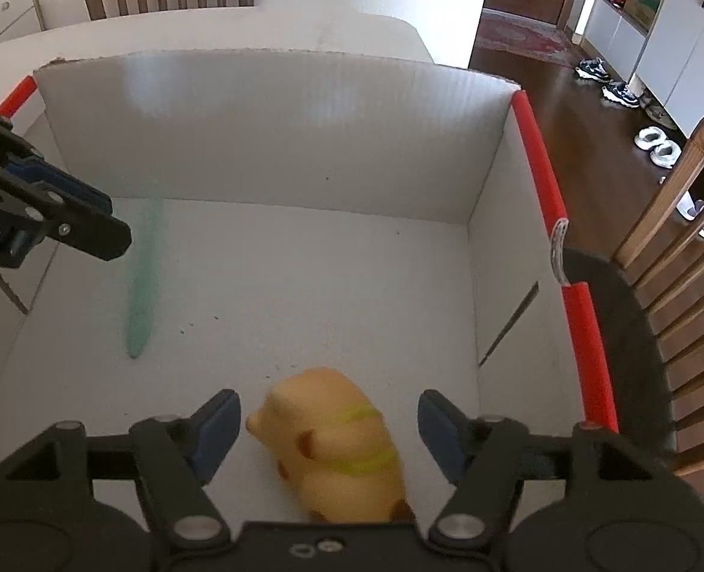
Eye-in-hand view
Operator: What is the direct line distance between the spot at pixel <492, 70> and the spot at pixel <376, 1>?
A) 1.16 m B) 1.77 m
Robot: A
Operator: What is the direct line distance between the spot at pixel <517, 107> and the spot at pixel <193, 64>?
A) 0.17 m B) 0.08 m C) 0.04 m
Robot: A
Operator: What is the direct line distance between the spot at pixel <576, 300> and the spot at pixel <582, 153>?
A) 1.12 m B) 0.67 m C) 1.86 m
Robot: C
Operator: Find the distance between the spot at pixel <193, 64> and the camera.
A) 0.13 m B) 0.20 m
Robot: B
Operator: Looking at this photo, what's the depth of the spot at pixel <388, 403>?
A) 0.22 m B) 0.41 m
Robot: A
Operator: hey which is further back, the spot at pixel <517, 107> or the spot at pixel <582, 153>
A) the spot at pixel <582, 153> B) the spot at pixel <517, 107>
Robot: A
Operator: Let me know the depth of the spot at pixel <492, 70>.
A) 1.96 m B) 1.09 m
Robot: A
Operator: Give the depth of the spot at pixel <376, 1> relative to the camera.
A) 0.58 m B) 1.04 m
Robot: B
